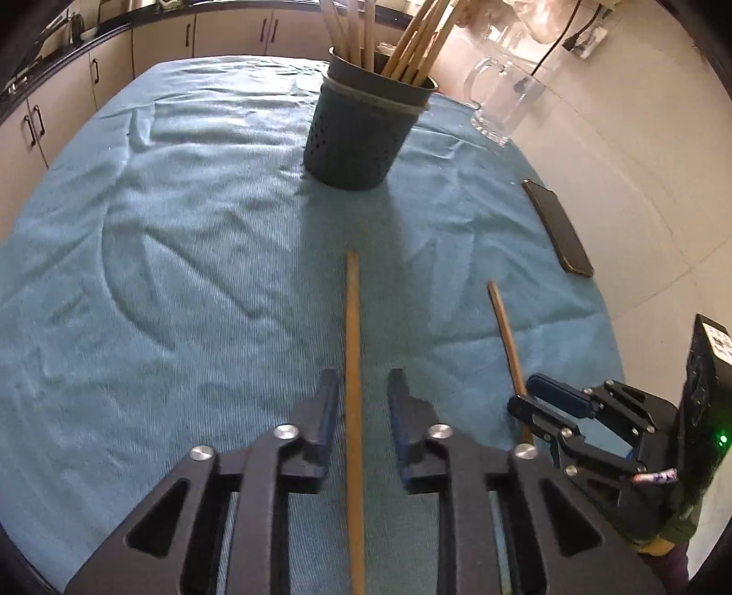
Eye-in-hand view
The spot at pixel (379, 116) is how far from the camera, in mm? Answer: Roughly 153 mm.
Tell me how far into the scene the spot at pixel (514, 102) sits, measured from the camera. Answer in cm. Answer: About 33.4 cm from the camera.
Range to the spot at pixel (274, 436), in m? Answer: 0.071 m.
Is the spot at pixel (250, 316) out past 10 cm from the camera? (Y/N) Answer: Y
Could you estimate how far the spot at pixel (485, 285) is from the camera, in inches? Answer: I'd estimate 8.5 in.
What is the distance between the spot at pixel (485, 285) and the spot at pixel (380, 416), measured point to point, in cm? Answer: It comes to 13.9 cm.
